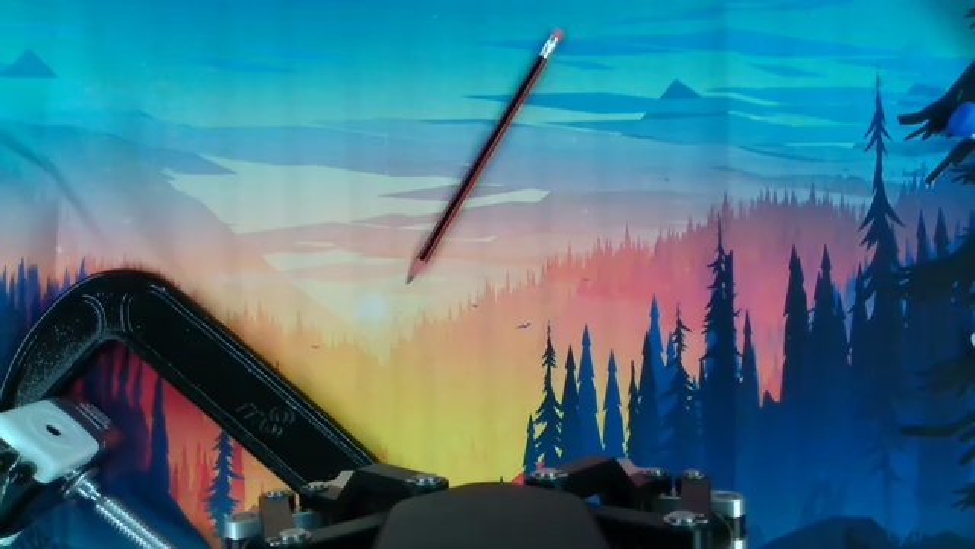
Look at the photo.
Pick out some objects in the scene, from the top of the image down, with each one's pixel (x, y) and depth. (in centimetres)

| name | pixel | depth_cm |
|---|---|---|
| red and black pencil | [466, 183] | 44.4 |
| black metal clamp | [189, 348] | 42.8 |

